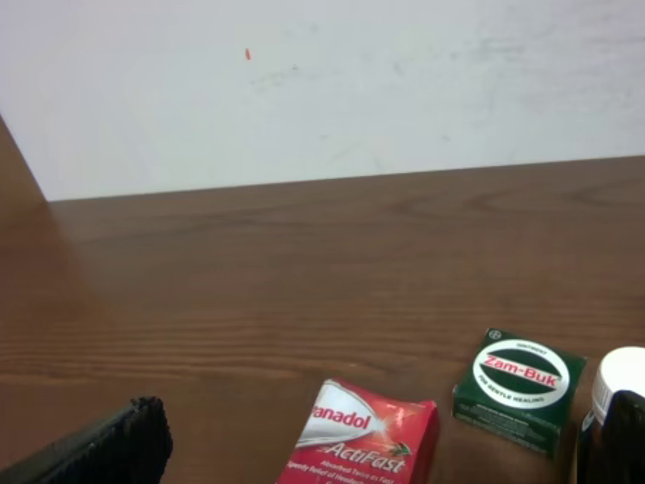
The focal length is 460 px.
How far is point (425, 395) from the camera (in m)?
0.302
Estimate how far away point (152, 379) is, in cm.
34.2
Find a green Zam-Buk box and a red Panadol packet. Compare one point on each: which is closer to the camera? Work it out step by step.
Green Zam-Buk box: at (515, 391), depth ≈ 26.7 cm
Red Panadol packet: at (360, 459), depth ≈ 22.9 cm
Compare the depths: 22.9 < 26.7
Closer: red Panadol packet
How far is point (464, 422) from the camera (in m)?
0.282
